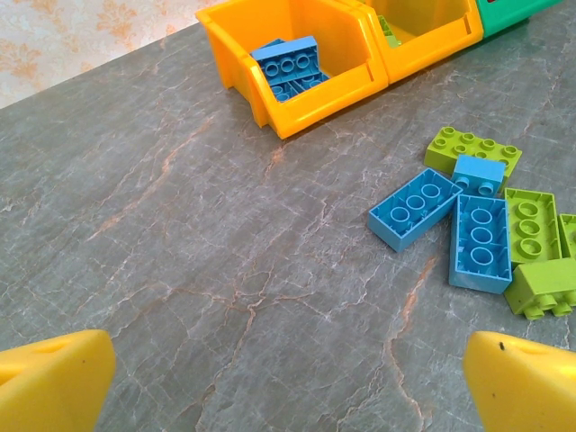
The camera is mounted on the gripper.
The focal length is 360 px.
Q1. If I poke the blue lego @ <423, 202> on its left side, will it slide toward the centre of the photo?
A: no
B: yes
A1. A

Q2. With col = 1 - int(2 * x / width), which index would the blue brick @ <479, 175> get, column 1 or column 0?
A: column 0
B: column 1
A2. A

